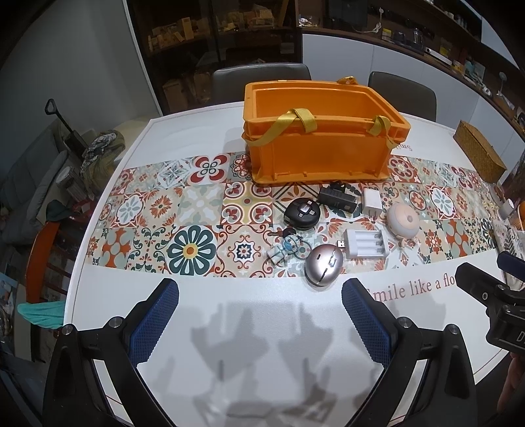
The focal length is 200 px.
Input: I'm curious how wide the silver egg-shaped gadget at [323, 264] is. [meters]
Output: 0.053
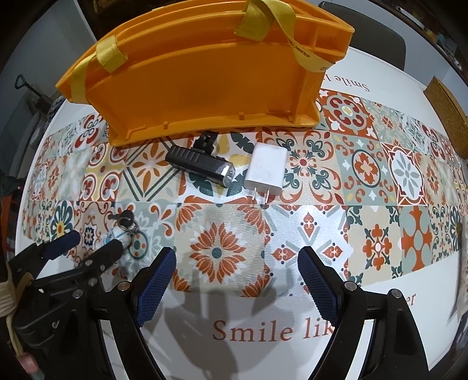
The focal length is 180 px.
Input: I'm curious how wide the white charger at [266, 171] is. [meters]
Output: 0.036
